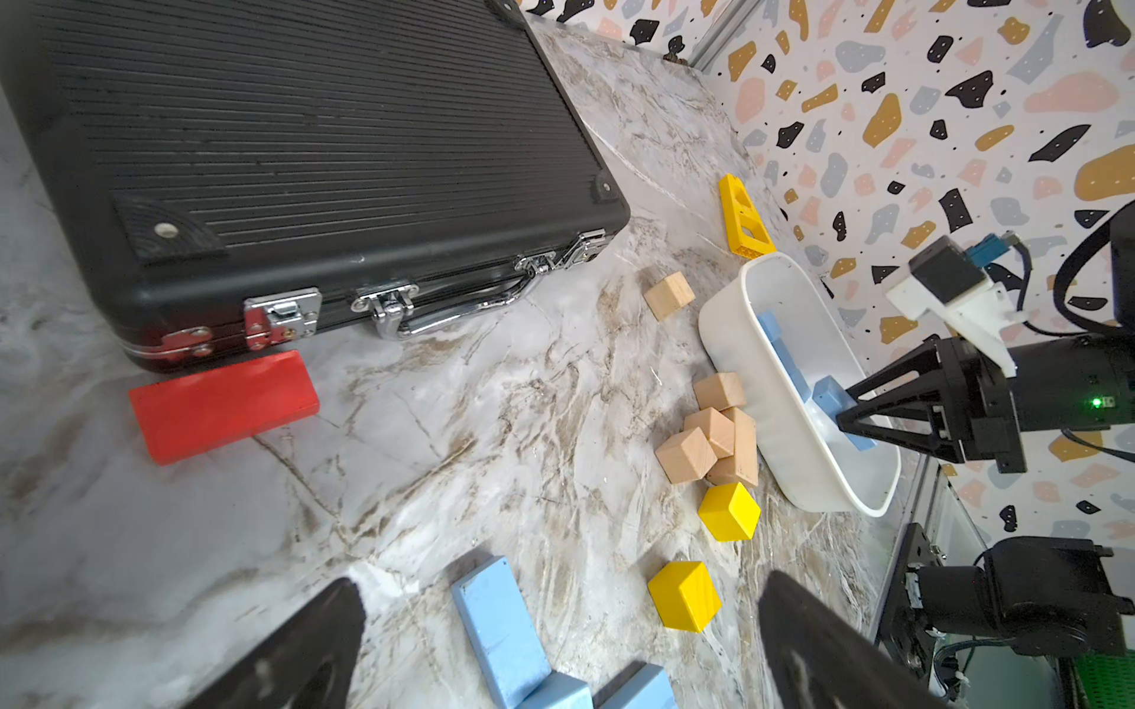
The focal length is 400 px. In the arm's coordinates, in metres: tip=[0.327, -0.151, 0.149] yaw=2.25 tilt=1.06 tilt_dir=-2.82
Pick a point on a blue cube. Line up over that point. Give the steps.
Blue cube: pixel (486, 594)
Where the gripper would land: (416, 594)
Offset right in the image ~ 0.032 m
Offset up in the image ~ 0.000 m
Image right, in the arm's axes = (cos(yaw), sin(yaw)) = (cos(2.25), sin(2.25)) = (-0.628, 0.778)
Image up, in the arm's axes = (-sin(yaw), cos(yaw)) = (-0.778, -0.628)
Move = offset right * image right + offset up * image up = 0.032 * (-0.628, 0.778) + 0.000 * (-0.778, -0.628) = (-0.020, 0.025) m
Goal = tip + move = (0.327, -0.151) + (-0.020, 0.025) = (0.307, -0.126) m
Length of the move = sqrt((-0.020)**2 + 0.025**2) = 0.032 m
Lined up to begin with (within 0.02 m)? 0.032 >= 0.02, so no
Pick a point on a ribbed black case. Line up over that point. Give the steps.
Ribbed black case: pixel (352, 146)
Where the gripper would land: (416, 594)
Offset right in the image ~ -0.078 m
Offset up in the image ~ 0.182 m
Image right, in the arm's axes = (cos(yaw), sin(yaw)) = (cos(2.25), sin(2.25)) = (-0.628, 0.778)
Image up, in the arm's axes = (-sin(yaw), cos(yaw)) = (-0.778, -0.628)
Move = offset right * image right + offset up * image up = -0.078 * (-0.628, 0.778) + 0.182 * (-0.778, -0.628) = (-0.093, -0.175) m
Goal = tip + move = (0.327, -0.151) + (-0.093, -0.175) = (0.234, -0.326) m
Length of the move = sqrt((-0.093)**2 + (-0.175)**2) = 0.198 m
Lined up to begin with (within 0.02 m)? 0.198 >= 0.02, so no
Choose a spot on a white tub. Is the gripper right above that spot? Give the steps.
White tub: pixel (829, 476)
Where the gripper would land: (416, 594)
Offset right in the image ~ 0.321 m
Offset up in the image ~ 0.083 m
Image right, in the arm's axes = (cos(yaw), sin(yaw)) = (cos(2.25), sin(2.25)) = (-0.628, 0.778)
Image up, in the arm's axes = (-sin(yaw), cos(yaw)) = (-0.778, -0.628)
Move = offset right * image right + offset up * image up = 0.321 * (-0.628, 0.778) + 0.083 * (-0.778, -0.628) = (-0.266, 0.198) m
Goal = tip + move = (0.327, -0.151) + (-0.266, 0.198) = (0.061, 0.047) m
Length of the move = sqrt((-0.266)**2 + 0.198**2) = 0.332 m
Lined up (within 0.02 m)? 0.332 >= 0.02, so no
